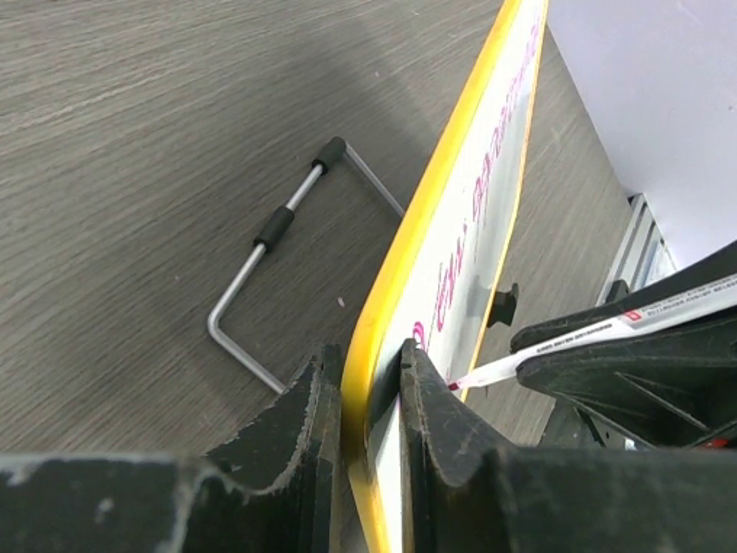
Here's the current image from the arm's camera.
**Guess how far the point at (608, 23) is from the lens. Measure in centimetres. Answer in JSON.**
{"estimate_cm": 65.6}

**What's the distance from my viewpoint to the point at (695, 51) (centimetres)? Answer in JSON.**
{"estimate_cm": 62.7}

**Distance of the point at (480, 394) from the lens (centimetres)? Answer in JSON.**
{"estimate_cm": 38.5}

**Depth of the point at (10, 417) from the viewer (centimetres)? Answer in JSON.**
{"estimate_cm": 19.1}

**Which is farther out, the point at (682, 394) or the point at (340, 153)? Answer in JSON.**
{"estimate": "point at (340, 153)"}

